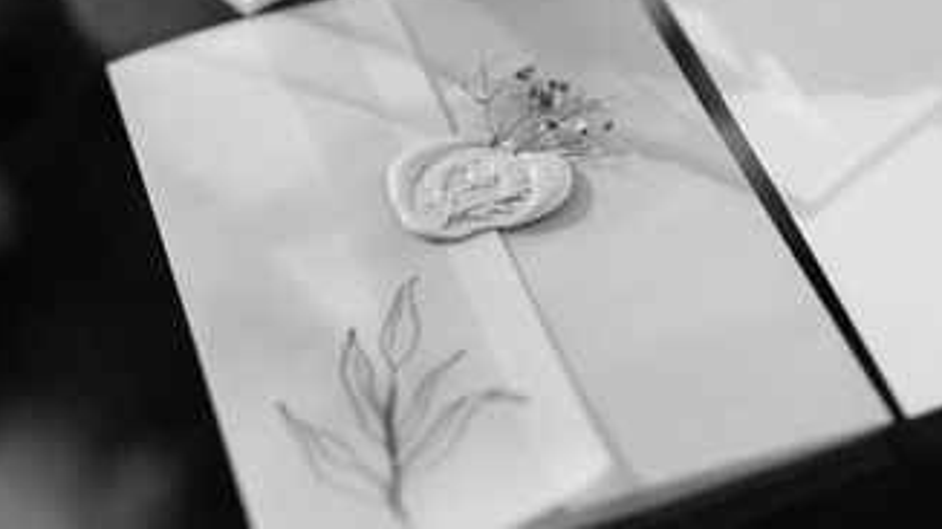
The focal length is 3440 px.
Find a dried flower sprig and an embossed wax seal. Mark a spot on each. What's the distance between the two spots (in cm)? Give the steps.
Dried flower sprig: pixel (536, 111), depth: about 66.4 cm
Embossed wax seal: pixel (475, 189), depth: about 64.1 cm
Offset in the image plane: about 1.7 cm
Depth offset = 66.4 - 64.1 = 2.3 cm
Distance = sqrt(offset in the image plane^2 + depth offset^2) = sqrt(1.7^2 + 2.3^2) = 2.9 cm
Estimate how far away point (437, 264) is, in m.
0.630
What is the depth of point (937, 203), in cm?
64.3
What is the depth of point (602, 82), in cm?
67.1
